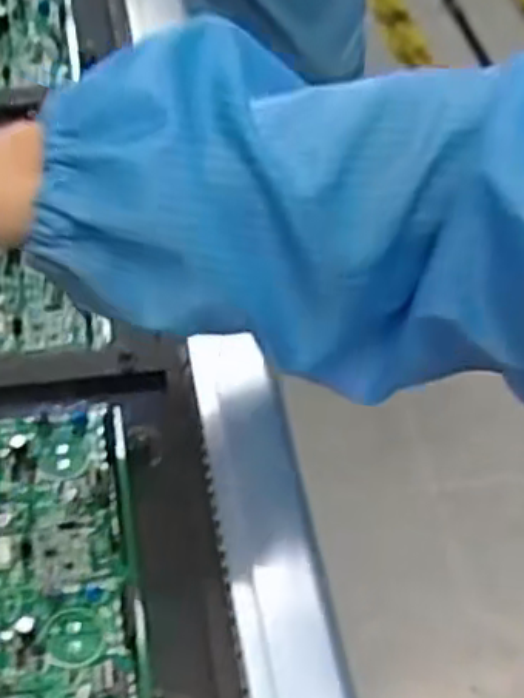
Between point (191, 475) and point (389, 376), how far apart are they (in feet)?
0.38

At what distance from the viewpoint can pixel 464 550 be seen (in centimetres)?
135.4

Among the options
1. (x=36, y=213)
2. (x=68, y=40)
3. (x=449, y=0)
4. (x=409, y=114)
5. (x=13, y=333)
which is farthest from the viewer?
(x=449, y=0)

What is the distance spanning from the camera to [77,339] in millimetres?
558

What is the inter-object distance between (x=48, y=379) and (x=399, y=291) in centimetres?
20.3

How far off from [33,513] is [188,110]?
216mm

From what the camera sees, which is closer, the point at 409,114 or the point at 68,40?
the point at 409,114

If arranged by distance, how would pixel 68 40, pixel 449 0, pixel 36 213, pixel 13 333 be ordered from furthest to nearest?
pixel 449 0 → pixel 68 40 → pixel 13 333 → pixel 36 213

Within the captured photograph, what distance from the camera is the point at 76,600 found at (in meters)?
0.44

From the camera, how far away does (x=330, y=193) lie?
1.329 feet

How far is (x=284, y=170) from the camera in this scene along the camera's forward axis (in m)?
0.40

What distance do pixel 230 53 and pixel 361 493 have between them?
98.4cm

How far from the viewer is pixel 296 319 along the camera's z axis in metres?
0.43

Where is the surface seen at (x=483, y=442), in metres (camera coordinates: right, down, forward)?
(0.303, 0.135, 1.330)

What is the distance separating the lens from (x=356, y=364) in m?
0.47

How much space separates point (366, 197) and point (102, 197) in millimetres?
109

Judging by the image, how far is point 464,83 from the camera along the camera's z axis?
1.431 feet

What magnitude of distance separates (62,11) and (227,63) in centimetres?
44.2

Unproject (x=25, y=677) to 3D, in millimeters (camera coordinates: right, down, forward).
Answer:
(-110, 153, 408)

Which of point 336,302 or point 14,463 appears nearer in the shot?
point 336,302

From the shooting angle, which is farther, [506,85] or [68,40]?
[68,40]

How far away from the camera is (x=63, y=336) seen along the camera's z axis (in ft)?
1.84

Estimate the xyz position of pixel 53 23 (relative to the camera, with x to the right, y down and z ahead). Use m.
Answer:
(-0.166, -0.251, 0.771)
